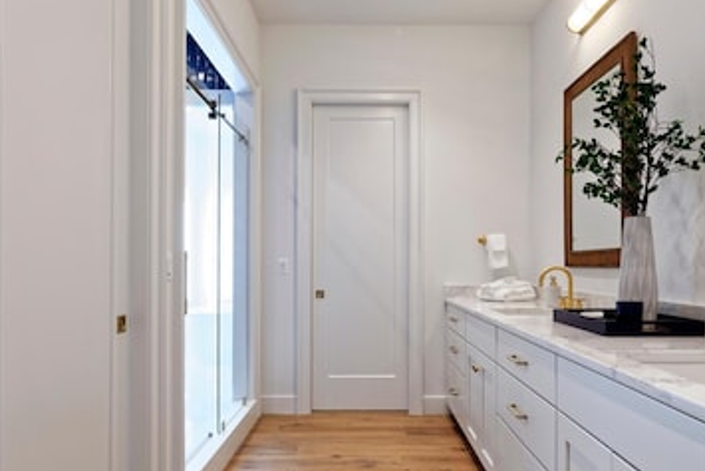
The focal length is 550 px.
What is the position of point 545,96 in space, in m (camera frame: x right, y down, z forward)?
(1.22, -0.87, 3.38)

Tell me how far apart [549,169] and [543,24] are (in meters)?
0.94

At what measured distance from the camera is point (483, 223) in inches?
144

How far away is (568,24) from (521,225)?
131 cm

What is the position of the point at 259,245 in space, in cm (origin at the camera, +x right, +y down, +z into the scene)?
(-58, 7, 362)

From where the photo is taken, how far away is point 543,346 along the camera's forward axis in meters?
1.59

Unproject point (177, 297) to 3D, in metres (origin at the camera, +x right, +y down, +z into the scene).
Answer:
(-0.62, 0.23, 2.06)

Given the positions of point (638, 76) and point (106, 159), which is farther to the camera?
point (638, 76)

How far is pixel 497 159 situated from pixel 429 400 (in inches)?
66.3

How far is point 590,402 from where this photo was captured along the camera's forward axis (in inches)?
48.4

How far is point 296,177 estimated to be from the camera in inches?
147

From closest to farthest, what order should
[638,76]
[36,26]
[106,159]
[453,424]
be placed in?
[36,26] < [106,159] < [638,76] < [453,424]

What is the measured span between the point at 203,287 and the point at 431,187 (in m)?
1.66

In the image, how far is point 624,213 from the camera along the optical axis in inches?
83.3

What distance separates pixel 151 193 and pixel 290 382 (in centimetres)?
213

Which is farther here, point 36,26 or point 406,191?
point 406,191

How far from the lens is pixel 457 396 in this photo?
311 centimetres

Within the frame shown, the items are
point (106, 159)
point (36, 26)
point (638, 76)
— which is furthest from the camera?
point (638, 76)

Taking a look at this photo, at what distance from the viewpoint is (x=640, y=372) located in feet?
3.33

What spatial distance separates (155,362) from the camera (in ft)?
6.15

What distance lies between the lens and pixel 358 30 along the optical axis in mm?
3769

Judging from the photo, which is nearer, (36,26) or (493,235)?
(36,26)

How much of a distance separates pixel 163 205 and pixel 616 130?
174 cm
